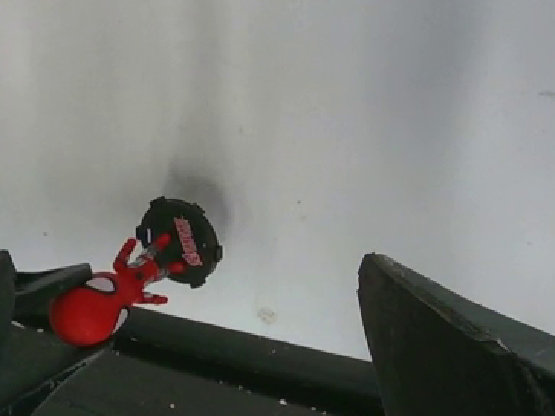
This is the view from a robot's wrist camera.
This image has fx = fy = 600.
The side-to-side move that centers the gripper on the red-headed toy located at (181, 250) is 0.4 centimeters to the left.
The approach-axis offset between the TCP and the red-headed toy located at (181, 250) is 11.3 centimeters.
